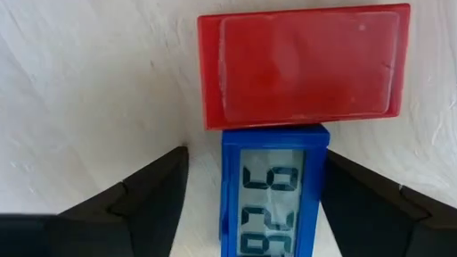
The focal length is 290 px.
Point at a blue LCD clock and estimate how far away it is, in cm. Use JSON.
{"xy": [273, 200], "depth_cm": 9.5}
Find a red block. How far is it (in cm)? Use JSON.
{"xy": [303, 66], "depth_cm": 7.9}
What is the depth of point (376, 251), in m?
0.069
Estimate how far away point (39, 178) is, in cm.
10.2
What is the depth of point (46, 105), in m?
0.093
